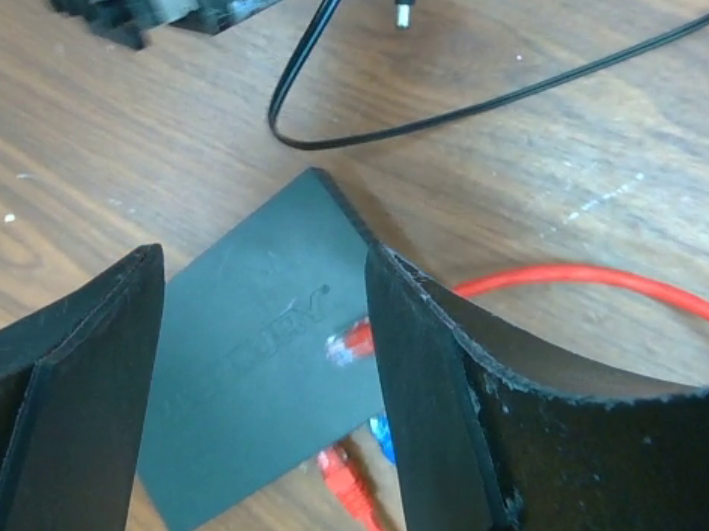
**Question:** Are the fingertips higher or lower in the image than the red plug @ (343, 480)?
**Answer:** higher

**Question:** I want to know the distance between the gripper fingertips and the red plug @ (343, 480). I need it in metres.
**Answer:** 0.156 m

